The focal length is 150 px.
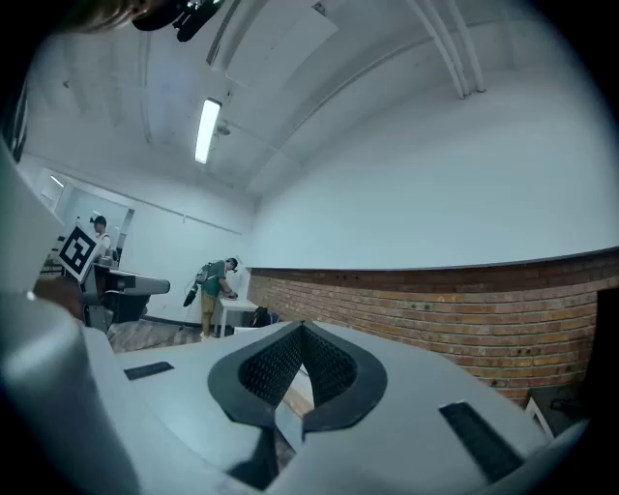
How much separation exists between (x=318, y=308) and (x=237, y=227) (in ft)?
8.314

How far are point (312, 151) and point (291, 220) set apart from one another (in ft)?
3.675

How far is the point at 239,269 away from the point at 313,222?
216.0 centimetres

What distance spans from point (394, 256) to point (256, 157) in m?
2.618

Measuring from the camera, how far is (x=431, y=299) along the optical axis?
0.714 metres

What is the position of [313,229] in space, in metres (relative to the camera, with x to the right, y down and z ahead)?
(0.065, -0.190, 1.557)

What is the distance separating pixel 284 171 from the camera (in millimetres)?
2479

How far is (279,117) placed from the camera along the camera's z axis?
5.191ft

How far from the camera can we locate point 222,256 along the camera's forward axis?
2.750m

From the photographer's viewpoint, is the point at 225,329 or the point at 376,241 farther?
the point at 225,329

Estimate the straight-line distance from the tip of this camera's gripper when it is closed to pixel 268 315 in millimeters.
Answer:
1888

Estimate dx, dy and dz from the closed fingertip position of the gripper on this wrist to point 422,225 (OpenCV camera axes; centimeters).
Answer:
(72.0, -18.7, 66.6)

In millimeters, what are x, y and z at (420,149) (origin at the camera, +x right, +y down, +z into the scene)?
(873, -761, 844)

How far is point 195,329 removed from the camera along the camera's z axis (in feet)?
7.120

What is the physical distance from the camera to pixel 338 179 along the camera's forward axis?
4.851ft

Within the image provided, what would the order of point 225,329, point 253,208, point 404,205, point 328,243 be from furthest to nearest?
1. point 253,208
2. point 225,329
3. point 328,243
4. point 404,205

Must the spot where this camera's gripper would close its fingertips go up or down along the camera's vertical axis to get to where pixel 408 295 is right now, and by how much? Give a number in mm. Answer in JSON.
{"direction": "down", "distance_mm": 266}

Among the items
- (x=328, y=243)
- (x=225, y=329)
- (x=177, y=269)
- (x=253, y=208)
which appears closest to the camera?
(x=328, y=243)

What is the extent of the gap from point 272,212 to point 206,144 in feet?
4.966

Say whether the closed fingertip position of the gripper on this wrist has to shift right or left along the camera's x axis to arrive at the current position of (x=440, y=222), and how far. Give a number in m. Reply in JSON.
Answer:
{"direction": "right", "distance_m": 0.794}

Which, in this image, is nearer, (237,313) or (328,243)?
(328,243)

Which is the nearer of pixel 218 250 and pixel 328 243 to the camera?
pixel 328 243

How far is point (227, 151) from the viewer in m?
2.110

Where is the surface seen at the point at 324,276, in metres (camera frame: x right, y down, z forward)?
(0.168, 0.290, 1.449)

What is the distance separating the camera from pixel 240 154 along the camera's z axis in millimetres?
2197

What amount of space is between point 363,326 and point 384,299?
26.9 centimetres

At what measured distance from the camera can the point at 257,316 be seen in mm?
1742
